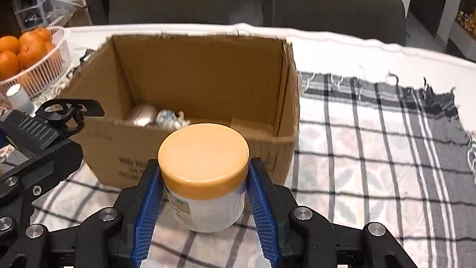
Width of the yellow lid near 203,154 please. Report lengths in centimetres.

about 3.8 centimetres

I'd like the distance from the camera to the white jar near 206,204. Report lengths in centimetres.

about 10.2 centimetres

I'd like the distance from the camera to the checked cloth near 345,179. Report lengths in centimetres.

about 29.2 centimetres

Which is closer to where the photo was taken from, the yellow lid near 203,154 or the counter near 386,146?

the yellow lid

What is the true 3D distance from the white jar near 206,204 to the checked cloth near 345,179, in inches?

about 10.8 inches

